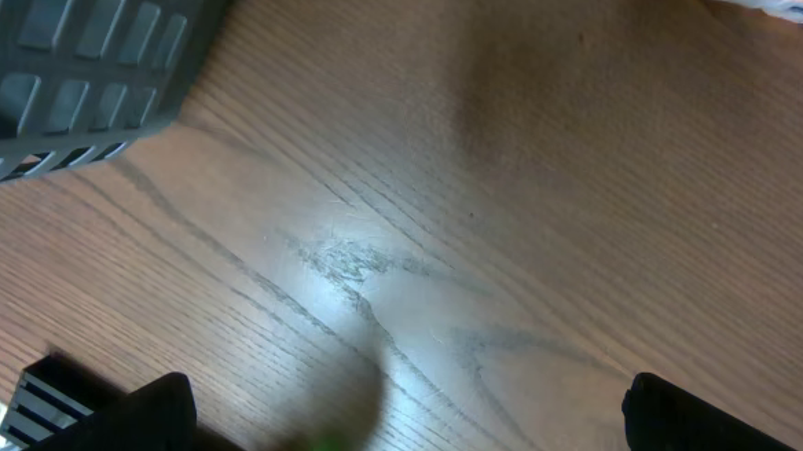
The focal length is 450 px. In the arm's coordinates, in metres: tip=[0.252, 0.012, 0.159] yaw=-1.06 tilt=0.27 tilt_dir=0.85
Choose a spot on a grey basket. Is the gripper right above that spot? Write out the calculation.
Grey basket: pixel (81, 62)
Where the gripper would land: (430, 244)
Offset right in the picture ≈ -0.122 m
Offset up in the picture ≈ 0.082 m
Picture right, in the arm's axes = (cos(yaw), sin(yaw)) = (cos(-1.06), sin(-1.06)) = (0.489, -0.872)
Picture up, in the arm's axes = (-sin(yaw), cos(yaw)) = (0.872, 0.489)
Move = offset right · picture right + offset up · picture up = -0.122 · (0.489, -0.872) + 0.082 · (0.872, 0.489) = (0.012, 0.146) m
New position = tip + move = (0.252, 0.012) + (0.012, 0.146) = (0.264, 0.158) m
Distance to move = √(0.012² + 0.146²) = 0.146 m
Lined up (within 0.02 m)? 0.146 ≥ 0.02, so no
